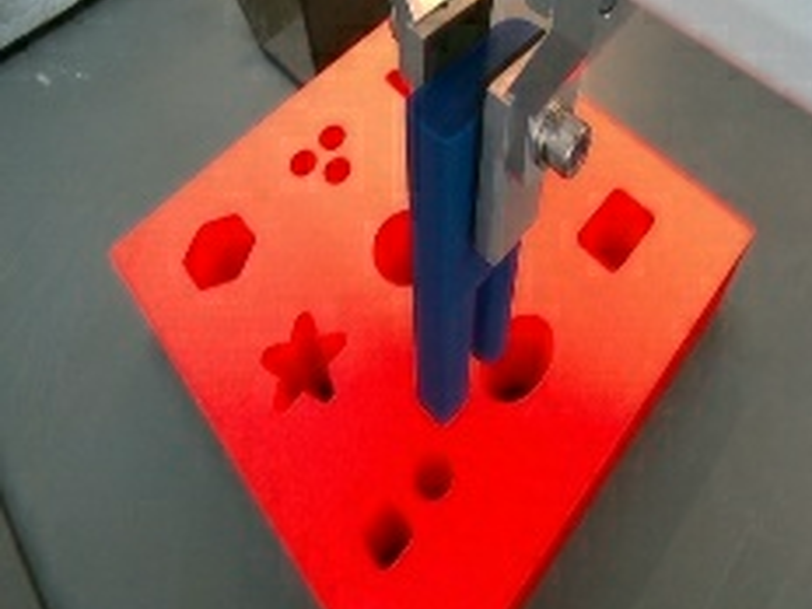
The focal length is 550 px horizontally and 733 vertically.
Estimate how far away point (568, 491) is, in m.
0.214
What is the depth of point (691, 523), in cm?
25.5
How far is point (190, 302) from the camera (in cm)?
26.1
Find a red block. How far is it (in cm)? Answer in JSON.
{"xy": [274, 281], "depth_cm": 26.4}
